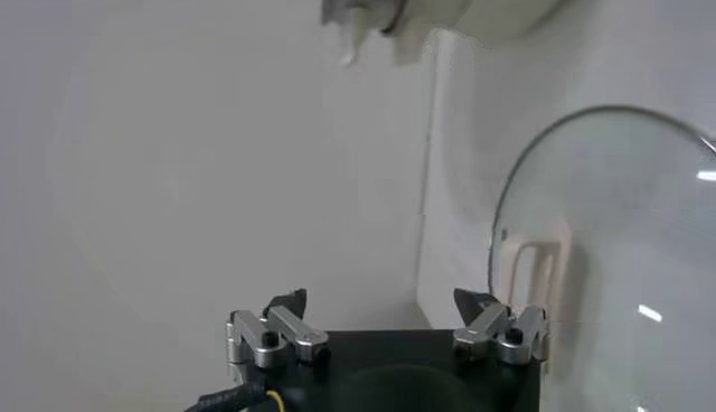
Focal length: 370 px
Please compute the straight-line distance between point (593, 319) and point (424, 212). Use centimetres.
43.9 centimetres
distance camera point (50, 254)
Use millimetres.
655 millimetres
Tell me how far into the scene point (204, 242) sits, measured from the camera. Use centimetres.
68.3 centimetres
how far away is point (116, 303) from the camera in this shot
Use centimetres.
68.2 centimetres
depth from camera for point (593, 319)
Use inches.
11.1 inches
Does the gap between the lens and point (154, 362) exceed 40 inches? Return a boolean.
false
